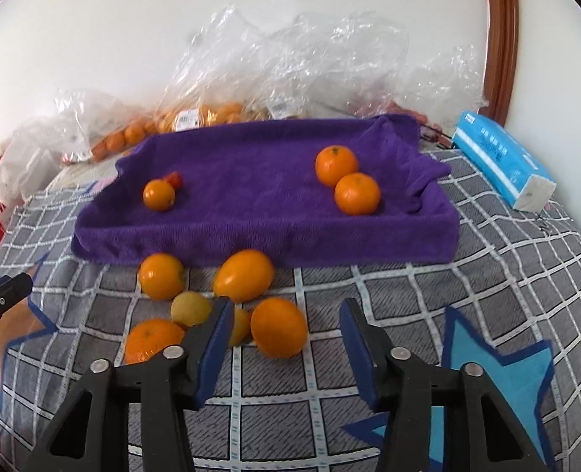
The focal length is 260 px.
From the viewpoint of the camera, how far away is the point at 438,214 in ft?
0.566

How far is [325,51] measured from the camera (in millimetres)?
287

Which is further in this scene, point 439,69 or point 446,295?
point 439,69

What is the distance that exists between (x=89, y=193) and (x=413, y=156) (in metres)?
0.417

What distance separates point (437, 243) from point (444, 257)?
0.016 metres

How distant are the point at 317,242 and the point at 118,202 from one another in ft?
0.681

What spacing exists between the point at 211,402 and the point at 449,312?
162 millimetres

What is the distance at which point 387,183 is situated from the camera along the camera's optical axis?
258 millimetres

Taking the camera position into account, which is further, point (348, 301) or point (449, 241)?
point (449, 241)

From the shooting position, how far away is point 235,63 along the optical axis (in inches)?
14.05

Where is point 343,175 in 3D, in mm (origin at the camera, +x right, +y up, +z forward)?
(50, 57, 234)

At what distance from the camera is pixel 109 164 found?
1.132 feet

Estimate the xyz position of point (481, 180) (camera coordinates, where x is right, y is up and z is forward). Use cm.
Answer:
(23.4, 6.8, 24.7)

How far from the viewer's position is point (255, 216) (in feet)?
0.744

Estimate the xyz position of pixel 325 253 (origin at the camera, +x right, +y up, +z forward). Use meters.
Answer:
(0.025, -0.012, 0.180)

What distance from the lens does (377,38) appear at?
9.20 inches

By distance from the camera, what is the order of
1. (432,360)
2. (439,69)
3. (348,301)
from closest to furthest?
(348,301) < (432,360) < (439,69)

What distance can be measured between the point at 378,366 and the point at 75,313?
224mm

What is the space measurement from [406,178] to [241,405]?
23.6cm

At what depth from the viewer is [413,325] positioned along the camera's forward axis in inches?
5.82

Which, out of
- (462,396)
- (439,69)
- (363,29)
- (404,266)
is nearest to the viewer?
(462,396)

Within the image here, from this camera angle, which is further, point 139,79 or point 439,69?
point 139,79

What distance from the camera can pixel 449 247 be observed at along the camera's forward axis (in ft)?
0.570
